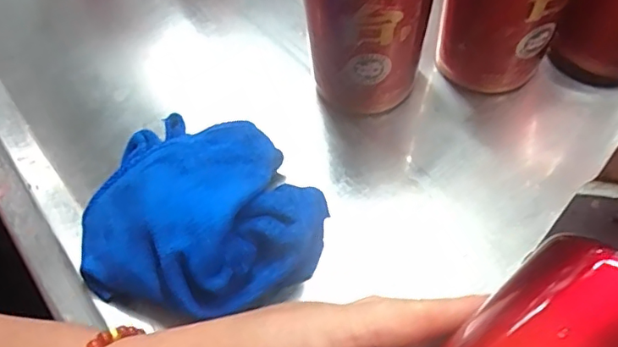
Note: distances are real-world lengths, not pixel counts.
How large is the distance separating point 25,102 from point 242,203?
22.1cm

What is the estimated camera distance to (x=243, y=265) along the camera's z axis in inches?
11.48

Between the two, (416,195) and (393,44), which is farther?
(416,195)

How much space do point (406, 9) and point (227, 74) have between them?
0.174m

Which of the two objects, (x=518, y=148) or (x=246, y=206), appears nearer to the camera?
(x=246, y=206)

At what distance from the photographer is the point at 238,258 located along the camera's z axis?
0.946 ft

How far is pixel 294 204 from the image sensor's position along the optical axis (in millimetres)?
311

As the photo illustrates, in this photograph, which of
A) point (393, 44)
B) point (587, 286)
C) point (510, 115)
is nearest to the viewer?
point (587, 286)

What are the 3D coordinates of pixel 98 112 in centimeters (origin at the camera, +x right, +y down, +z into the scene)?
(-15.5, -4.5, 39.7)

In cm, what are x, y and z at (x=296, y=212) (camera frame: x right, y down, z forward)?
(-0.7, 2.2, 30.6)

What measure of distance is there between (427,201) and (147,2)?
32.2 cm

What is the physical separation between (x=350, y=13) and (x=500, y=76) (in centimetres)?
13.4

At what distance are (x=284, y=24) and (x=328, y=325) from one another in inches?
11.26

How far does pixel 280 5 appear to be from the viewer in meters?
0.440

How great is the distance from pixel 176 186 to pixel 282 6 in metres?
0.206

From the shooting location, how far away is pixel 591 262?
0.634 ft

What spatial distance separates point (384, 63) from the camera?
0.337 m

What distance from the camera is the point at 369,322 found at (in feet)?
0.692

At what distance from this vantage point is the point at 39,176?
0.367 meters

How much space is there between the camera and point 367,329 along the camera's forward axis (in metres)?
0.208

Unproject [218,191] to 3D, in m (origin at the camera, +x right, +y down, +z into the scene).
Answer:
(-0.050, 0.010, 0.299)

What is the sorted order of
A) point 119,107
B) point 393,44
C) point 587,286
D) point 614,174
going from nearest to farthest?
point 587,286 → point 614,174 → point 393,44 → point 119,107

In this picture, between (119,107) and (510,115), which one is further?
(510,115)
